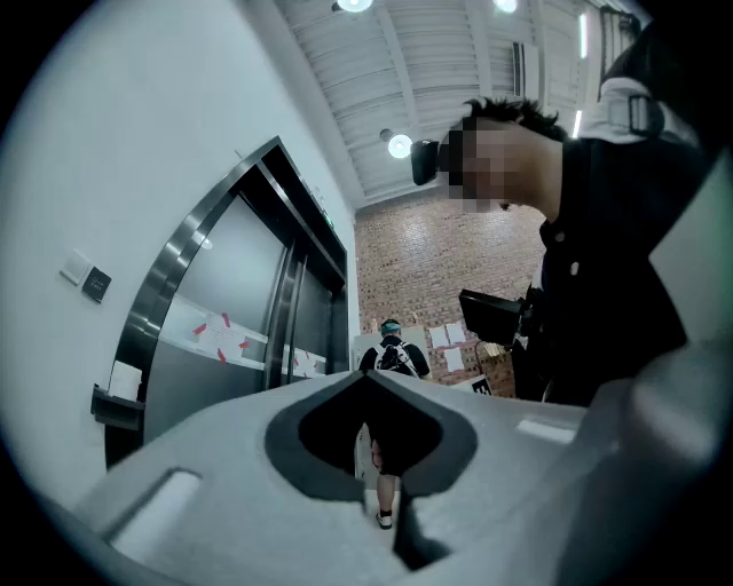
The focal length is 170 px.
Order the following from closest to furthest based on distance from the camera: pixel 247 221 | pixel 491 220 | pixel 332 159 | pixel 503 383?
pixel 247 221 < pixel 503 383 < pixel 491 220 < pixel 332 159

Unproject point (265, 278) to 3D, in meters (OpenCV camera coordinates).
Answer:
(-0.854, -0.100, 1.326)

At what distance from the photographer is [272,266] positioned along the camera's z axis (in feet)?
4.756

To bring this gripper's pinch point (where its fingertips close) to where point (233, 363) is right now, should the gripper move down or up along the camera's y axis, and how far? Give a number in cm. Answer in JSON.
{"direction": "down", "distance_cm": 39.1}

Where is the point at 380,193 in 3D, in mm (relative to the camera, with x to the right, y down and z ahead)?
(421, -2949, 4848)

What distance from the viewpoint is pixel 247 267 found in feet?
3.826

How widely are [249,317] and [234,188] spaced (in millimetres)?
1033

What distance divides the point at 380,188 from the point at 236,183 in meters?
4.599

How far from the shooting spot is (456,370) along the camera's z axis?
1996 mm

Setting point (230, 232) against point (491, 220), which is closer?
point (230, 232)

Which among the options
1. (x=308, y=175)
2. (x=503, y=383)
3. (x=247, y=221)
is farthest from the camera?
(x=308, y=175)

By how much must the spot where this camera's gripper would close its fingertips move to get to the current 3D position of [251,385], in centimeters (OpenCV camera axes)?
(-76.1, 56.5, 81.1)

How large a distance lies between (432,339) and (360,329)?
3.716 ft

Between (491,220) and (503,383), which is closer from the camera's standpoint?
(503,383)

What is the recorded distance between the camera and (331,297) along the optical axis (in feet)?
8.449

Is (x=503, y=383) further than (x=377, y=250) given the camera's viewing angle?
No

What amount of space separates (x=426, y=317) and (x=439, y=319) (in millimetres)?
194

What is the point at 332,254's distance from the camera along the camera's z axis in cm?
274.3

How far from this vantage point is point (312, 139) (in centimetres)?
299.3

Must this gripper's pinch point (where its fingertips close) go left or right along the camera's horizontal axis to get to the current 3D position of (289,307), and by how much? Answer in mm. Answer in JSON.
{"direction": "left", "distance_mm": 716}

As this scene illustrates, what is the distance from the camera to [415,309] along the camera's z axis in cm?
268.8

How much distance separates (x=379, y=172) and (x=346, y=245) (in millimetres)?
2728

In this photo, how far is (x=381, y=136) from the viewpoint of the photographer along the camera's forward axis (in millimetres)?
3332

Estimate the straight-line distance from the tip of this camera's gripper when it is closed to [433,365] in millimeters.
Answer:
2388

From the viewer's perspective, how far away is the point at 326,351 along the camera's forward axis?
201.9 centimetres

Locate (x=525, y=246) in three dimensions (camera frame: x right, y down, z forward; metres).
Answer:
(3.124, -0.871, 2.657)

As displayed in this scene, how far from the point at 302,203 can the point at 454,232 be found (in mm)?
2993
